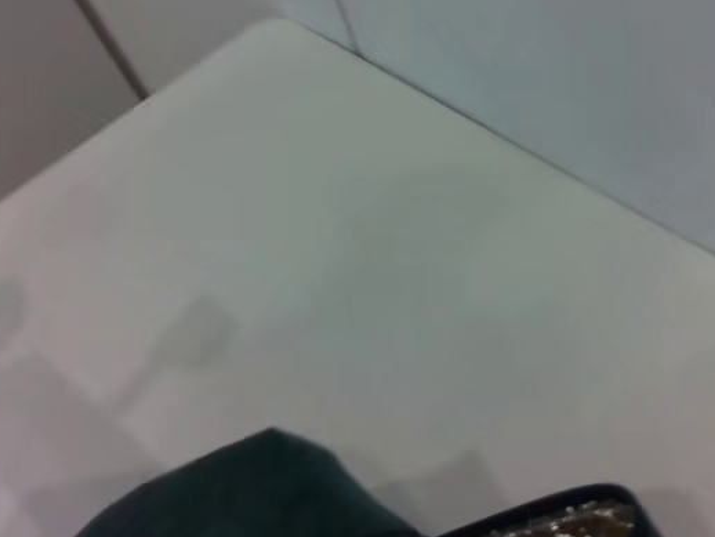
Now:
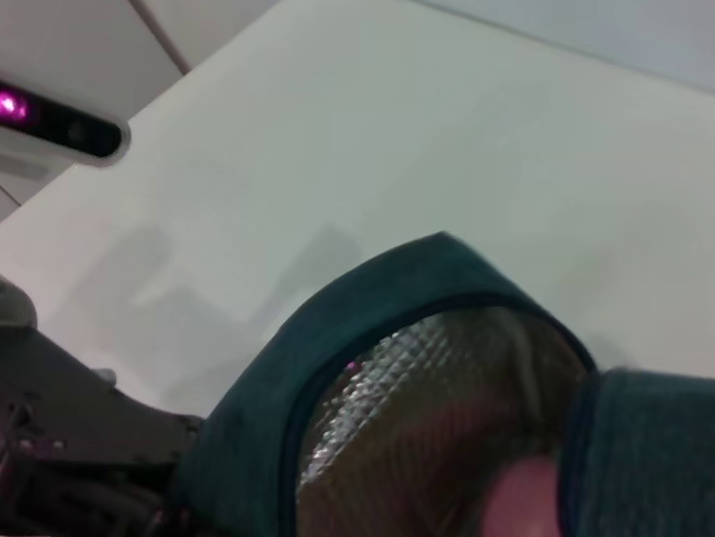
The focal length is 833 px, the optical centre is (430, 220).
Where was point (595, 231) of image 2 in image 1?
[570, 402]
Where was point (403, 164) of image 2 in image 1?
[357, 277]
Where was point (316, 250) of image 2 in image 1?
[253, 376]
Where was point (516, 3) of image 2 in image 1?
[496, 106]
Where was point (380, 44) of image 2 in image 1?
[337, 114]
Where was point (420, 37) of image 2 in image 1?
[383, 113]
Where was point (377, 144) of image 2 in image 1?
[329, 244]
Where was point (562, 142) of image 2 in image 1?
[537, 279]
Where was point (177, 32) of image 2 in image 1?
[104, 14]
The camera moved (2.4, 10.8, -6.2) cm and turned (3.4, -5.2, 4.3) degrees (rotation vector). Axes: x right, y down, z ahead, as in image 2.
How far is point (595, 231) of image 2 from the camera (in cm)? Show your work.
In image 1: (570, 402)
Lens distortion: small
With the camera's turn undone = (570, 402) rotated by (-3.4, 5.2, -4.3) degrees = (668, 444)
Parallax in y = 444 - 231 = 213 px
Pixels from centre = 444 - 220 = 224 px
Depth = (focal length * move down - pixels from centre * move ahead) / parallax = (833 * 10.8 - 224 * (-6.2)) / 213 = (8996.4 - (-1388.8)) / 213 = 10385.2 / 213 = 48.8 cm
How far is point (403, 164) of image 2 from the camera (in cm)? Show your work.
In image 1: (357, 277)
Lens distortion: small
With the camera's turn undone = (357, 277) rotated by (-3.4, 5.2, -4.3) degrees = (439, 329)
Parallax in y = 329 - 164 = 165 px
Pixels from centre = 329 - 220 = 109 px
Depth = (focal length * move down - pixels from centre * move ahead) / parallax = (833 * 10.8 - 109 * (-6.2)) / 165 = (8996.4 - (-675.8)) / 165 = 9672.2 / 165 = 58.6 cm
